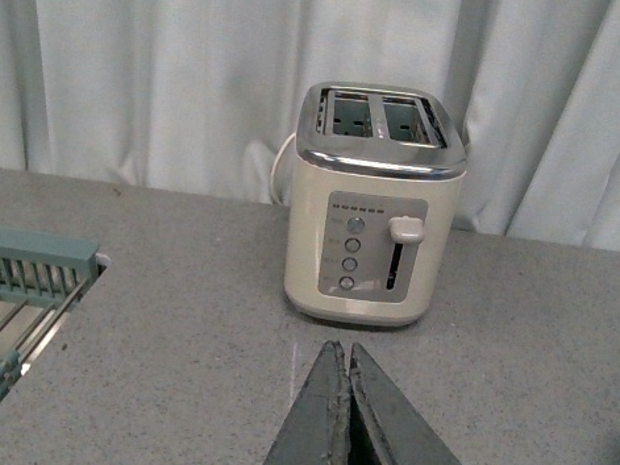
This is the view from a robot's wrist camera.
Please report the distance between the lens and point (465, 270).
That's 648 millimetres.

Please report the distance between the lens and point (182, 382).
That's 448 millimetres.

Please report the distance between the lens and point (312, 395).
That's 80 millimetres.

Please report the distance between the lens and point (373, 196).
That's 444 millimetres.

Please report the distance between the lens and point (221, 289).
That's 572 millimetres.

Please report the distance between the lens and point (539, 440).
That's 433 millimetres.

